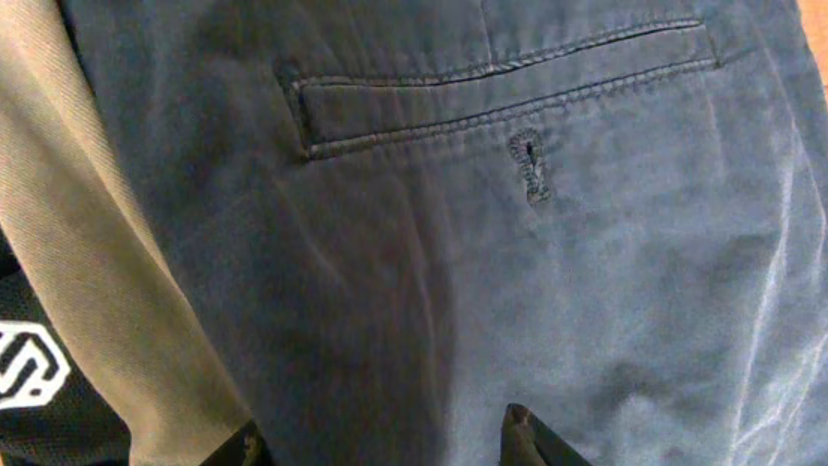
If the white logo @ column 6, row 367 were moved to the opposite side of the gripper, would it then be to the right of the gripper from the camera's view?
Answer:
Yes
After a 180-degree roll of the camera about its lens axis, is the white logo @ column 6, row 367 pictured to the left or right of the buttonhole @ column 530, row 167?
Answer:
Right
